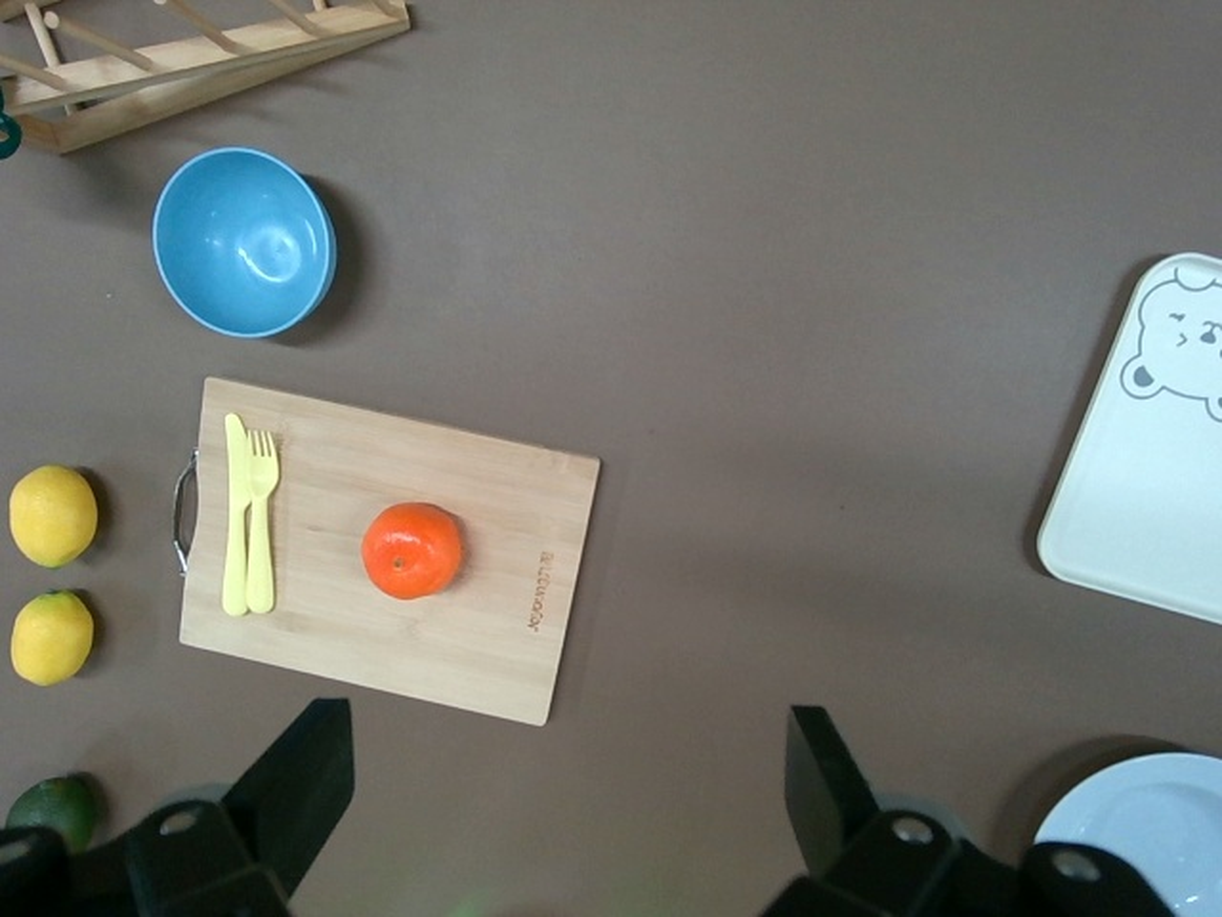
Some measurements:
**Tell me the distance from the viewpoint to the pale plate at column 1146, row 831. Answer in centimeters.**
62.6

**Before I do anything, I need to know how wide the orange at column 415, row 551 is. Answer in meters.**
0.079

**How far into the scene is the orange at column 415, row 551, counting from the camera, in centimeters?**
55.6

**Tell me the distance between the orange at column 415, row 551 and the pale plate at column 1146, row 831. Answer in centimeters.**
65.6

